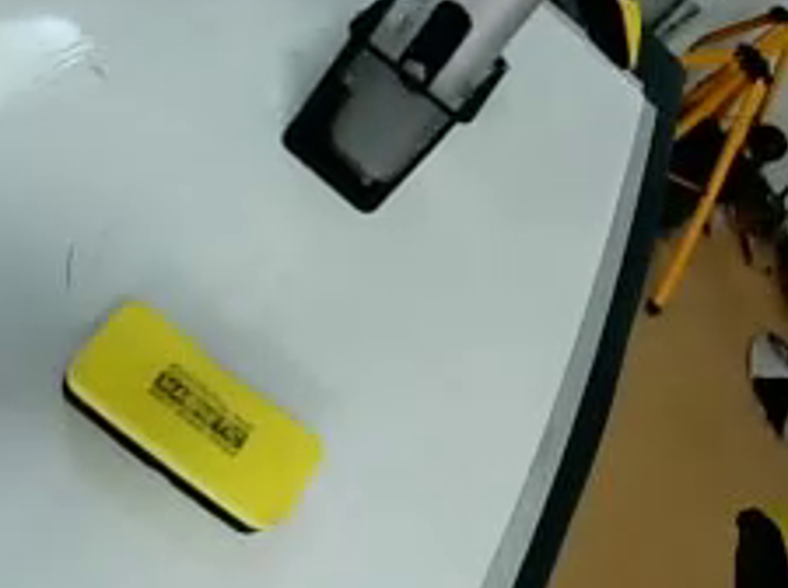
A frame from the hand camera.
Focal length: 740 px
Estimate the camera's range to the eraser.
29.3 cm
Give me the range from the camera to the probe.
37.5 cm
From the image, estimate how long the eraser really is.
11.1 cm
